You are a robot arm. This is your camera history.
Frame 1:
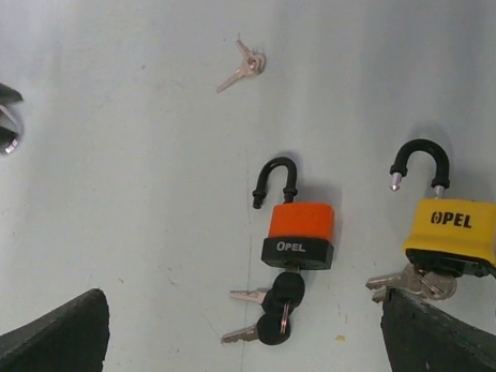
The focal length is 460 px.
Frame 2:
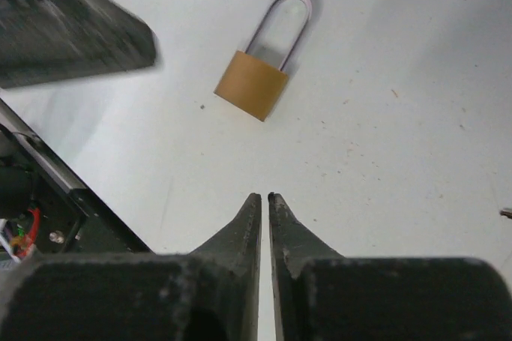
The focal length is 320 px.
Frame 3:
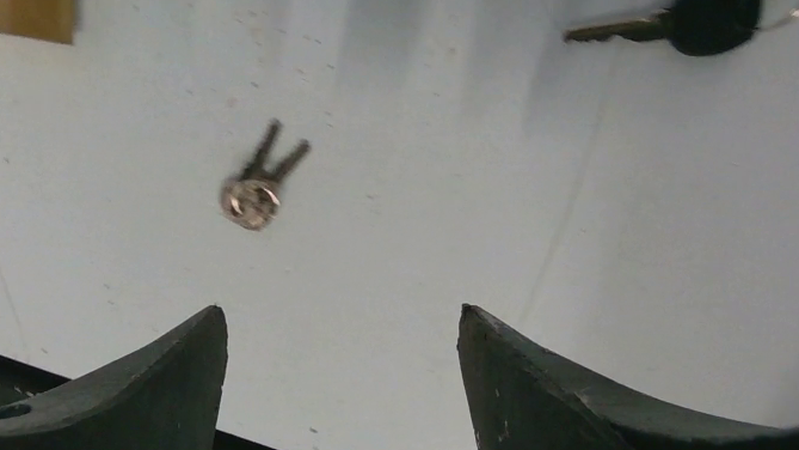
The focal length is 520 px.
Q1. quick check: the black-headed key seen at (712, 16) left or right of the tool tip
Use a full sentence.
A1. Horizontally, the black-headed key seen at (712, 16) is offset from the gripper to the right.

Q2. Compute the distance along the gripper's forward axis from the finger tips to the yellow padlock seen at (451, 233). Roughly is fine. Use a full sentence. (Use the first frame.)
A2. The axial distance from the jaws to the yellow padlock seen at (451, 233) is 0.08 m.

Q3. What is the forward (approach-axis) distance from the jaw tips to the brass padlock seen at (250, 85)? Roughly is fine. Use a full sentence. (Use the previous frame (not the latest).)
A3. Along the tool axis, the brass padlock seen at (250, 85) sits beyond the tool tip by 0.15 m.

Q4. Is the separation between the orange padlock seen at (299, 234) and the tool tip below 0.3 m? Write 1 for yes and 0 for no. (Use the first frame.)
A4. 1

